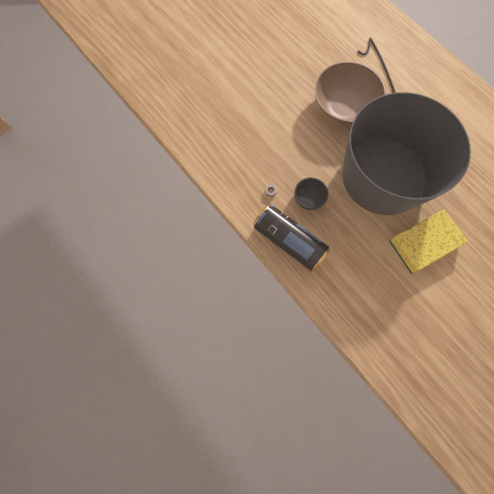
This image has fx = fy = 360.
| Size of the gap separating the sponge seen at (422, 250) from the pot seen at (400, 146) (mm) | 27 |
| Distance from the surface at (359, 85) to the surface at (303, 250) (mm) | 383 |
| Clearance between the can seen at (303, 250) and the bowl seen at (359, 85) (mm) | 208 |
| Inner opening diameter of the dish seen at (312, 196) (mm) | 57 |
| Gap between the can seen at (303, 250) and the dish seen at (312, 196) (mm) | 35 |
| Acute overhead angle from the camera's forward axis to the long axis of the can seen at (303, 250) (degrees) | 52 |
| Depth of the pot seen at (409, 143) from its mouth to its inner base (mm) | 111 |
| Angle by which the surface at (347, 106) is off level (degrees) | 0 |
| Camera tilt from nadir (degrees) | 16 |
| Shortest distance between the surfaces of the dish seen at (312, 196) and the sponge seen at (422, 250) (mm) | 134 |
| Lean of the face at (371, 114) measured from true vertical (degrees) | 8 |
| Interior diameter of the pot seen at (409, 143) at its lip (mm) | 190 |
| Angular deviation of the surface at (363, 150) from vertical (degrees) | 90 |
